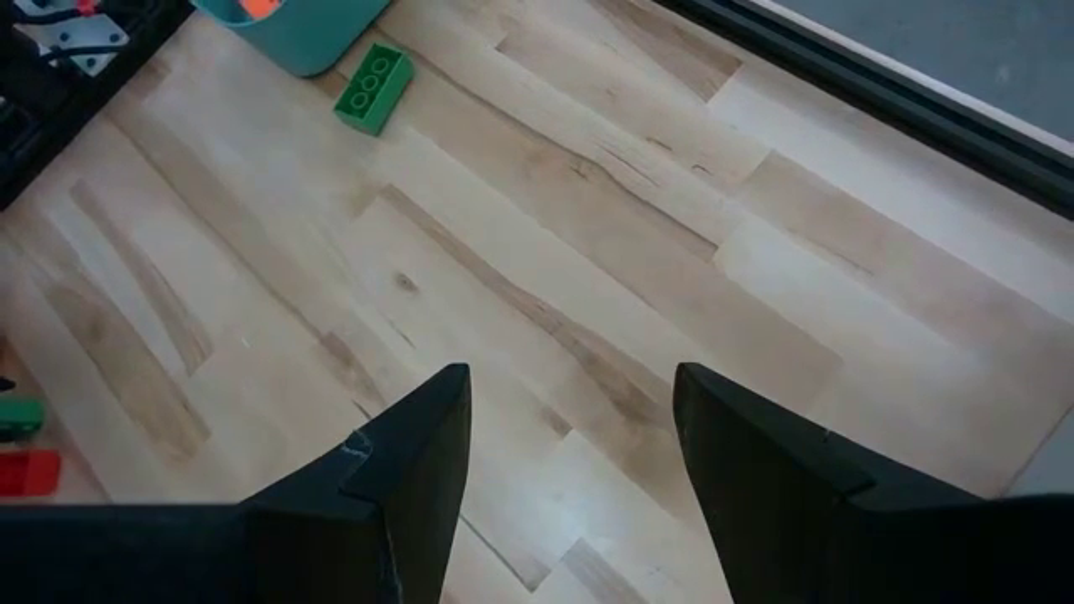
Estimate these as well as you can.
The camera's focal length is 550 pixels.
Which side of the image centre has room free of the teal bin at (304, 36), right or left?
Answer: right
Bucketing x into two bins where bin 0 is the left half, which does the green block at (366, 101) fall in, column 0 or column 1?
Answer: column 0
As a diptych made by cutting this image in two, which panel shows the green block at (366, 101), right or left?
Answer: left
